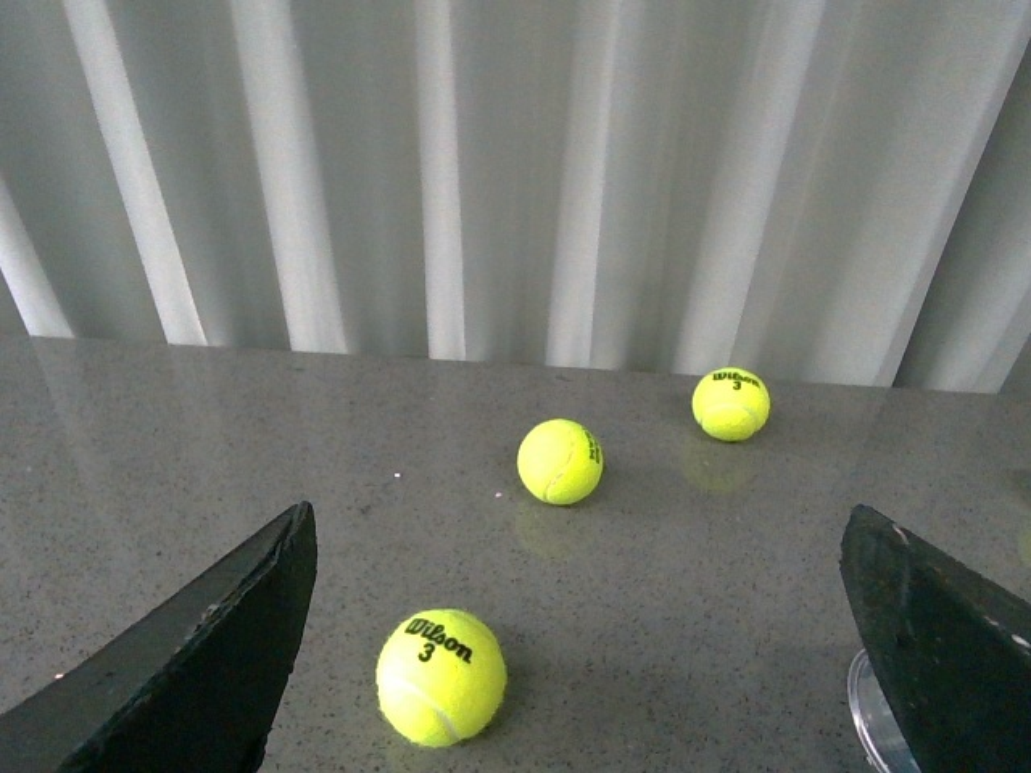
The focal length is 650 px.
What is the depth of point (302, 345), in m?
0.713
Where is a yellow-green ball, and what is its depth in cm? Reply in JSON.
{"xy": [732, 395], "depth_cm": 57.4}
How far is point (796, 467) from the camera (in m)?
0.579
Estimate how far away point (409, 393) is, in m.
0.648
